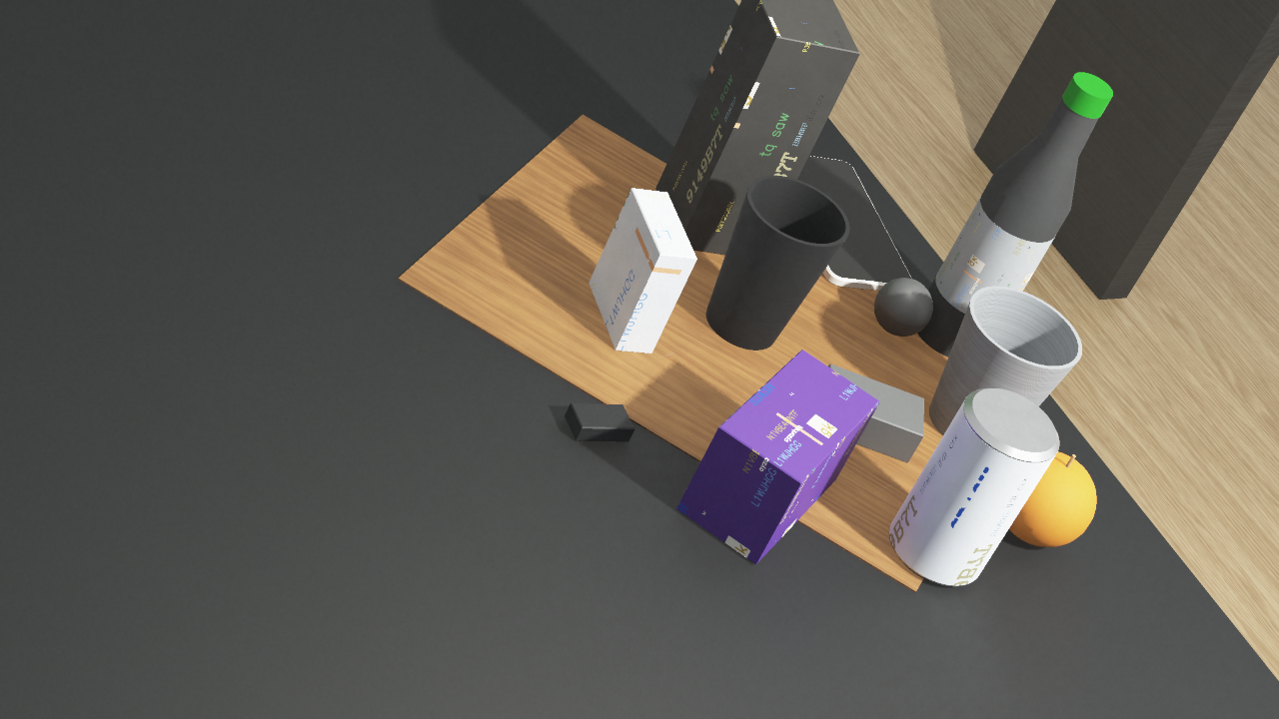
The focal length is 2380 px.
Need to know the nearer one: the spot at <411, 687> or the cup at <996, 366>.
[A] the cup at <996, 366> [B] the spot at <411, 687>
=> B
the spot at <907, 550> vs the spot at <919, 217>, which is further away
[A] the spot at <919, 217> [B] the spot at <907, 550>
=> A
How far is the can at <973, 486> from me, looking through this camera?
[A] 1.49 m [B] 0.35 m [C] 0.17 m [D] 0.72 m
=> A
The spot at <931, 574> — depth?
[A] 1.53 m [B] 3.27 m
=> A
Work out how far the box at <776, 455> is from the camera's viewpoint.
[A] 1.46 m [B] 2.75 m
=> A
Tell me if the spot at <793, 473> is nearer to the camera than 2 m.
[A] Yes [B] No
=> A
